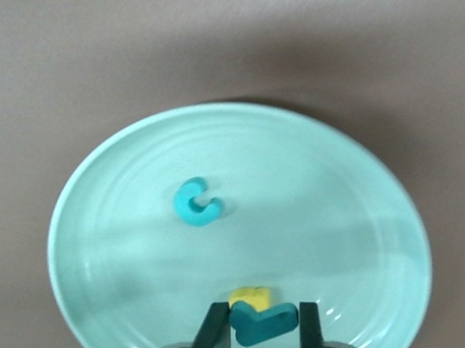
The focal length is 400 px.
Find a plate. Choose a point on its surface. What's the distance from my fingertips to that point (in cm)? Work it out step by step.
Where the fingertips would meet: pixel (263, 324), depth ≈ 16.4 cm
Plate: pixel (320, 226), depth ≈ 21.0 cm
Forward = object depth − fingertip depth = 21.0 − 16.4 = 4.6 cm
Right of the fingertips ≈ 2.7 cm
Down from the fingertips ≈ -3.5 cm
Total distance = √(forward² + right² + down²) = √(4.6² + 2.7² + (-3.5)²) = 6.4 cm
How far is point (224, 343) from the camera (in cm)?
14.7
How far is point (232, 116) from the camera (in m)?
0.177
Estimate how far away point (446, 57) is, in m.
0.183
